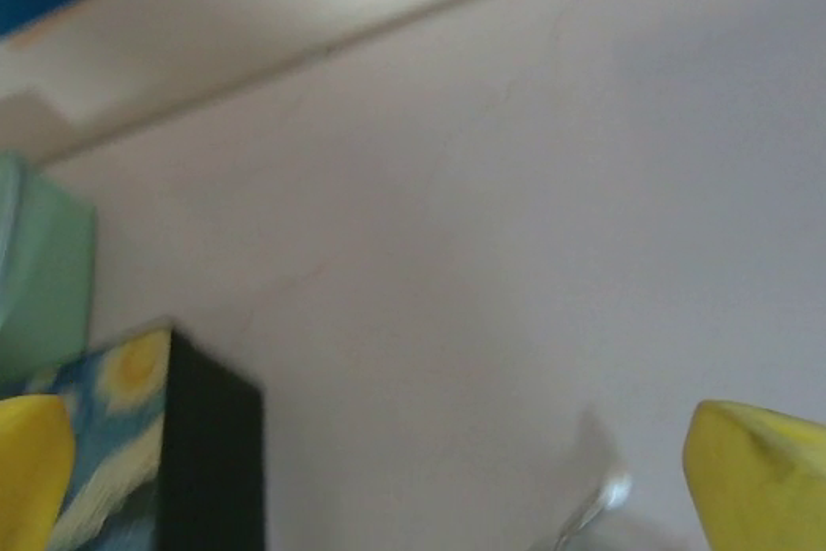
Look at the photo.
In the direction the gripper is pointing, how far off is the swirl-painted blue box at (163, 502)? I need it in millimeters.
around 111 mm
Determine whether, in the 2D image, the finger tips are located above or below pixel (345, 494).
above
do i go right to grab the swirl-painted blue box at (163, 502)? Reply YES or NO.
NO
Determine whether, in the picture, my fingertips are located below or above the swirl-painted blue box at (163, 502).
above
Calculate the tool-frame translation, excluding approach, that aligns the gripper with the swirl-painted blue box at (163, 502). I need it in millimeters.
left by 92 mm, down by 163 mm
